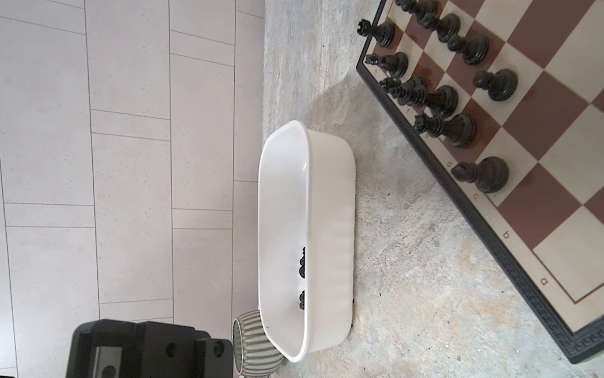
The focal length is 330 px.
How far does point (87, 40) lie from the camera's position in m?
0.64

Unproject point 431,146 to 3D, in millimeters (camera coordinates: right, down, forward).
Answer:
(95, -27, 251)

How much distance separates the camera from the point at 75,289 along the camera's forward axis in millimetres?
620

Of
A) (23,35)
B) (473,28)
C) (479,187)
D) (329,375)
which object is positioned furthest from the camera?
(23,35)

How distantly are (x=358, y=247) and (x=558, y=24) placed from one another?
23.3 cm

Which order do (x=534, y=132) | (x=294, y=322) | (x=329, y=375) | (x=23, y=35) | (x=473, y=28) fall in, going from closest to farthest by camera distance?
(x=534, y=132), (x=473, y=28), (x=329, y=375), (x=294, y=322), (x=23, y=35)

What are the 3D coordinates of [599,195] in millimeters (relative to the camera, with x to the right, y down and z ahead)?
(138, 3, 152)

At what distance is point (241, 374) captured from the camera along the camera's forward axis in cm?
49.5

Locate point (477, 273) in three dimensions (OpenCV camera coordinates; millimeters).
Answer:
(122, 56, 222)

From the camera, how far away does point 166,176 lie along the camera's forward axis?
0.68 metres

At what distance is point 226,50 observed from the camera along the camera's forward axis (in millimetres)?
731

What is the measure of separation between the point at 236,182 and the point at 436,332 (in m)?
0.56

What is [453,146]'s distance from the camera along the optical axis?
23.2cm

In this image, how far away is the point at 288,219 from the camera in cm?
46.3

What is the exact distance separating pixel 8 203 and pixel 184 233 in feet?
0.94

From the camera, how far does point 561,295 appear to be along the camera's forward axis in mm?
159

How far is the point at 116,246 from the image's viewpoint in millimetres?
647

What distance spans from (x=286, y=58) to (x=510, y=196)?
46.5 cm

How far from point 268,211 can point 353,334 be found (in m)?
0.20

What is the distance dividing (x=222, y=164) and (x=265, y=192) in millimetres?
289

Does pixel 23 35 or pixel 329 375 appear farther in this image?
pixel 23 35

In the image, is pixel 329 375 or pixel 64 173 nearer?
pixel 329 375

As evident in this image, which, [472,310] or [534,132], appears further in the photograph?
[472,310]
